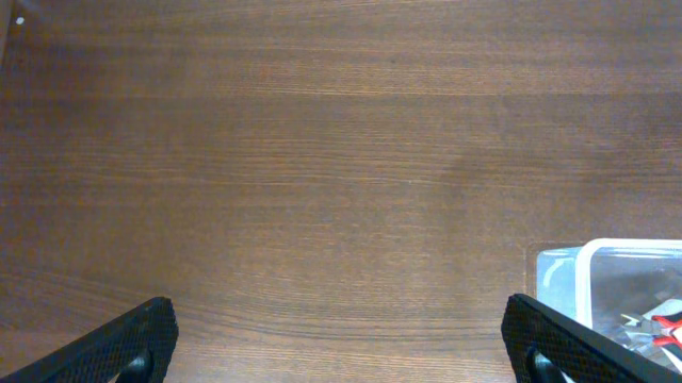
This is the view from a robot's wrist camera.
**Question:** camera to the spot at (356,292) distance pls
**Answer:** About 0.366 metres.

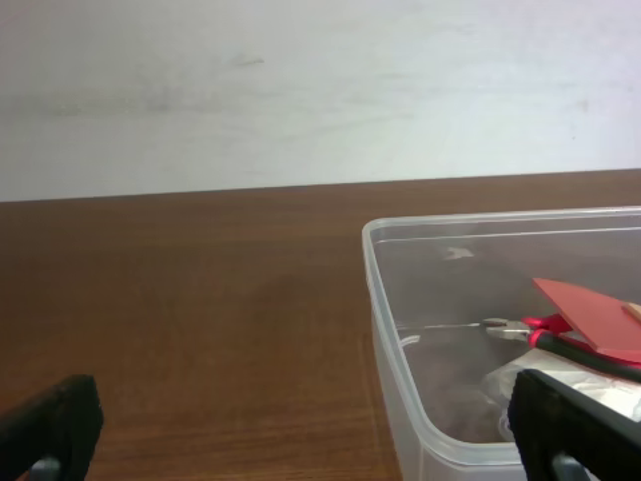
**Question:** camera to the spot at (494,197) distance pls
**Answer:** About 0.581 metres.

